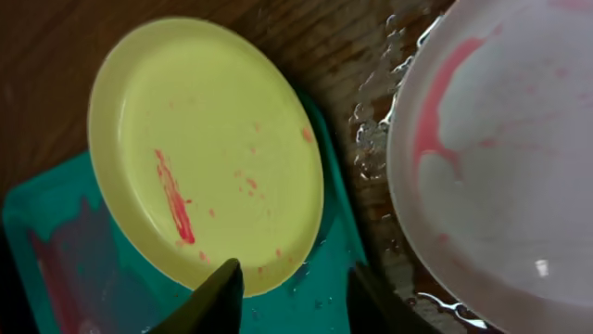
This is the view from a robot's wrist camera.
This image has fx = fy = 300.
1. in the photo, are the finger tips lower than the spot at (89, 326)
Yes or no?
No.
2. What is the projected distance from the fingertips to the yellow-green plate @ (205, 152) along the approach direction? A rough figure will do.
Approximately 5 inches.
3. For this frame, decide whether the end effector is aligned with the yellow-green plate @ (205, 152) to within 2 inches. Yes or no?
No.
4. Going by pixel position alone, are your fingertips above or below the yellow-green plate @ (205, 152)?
Below.
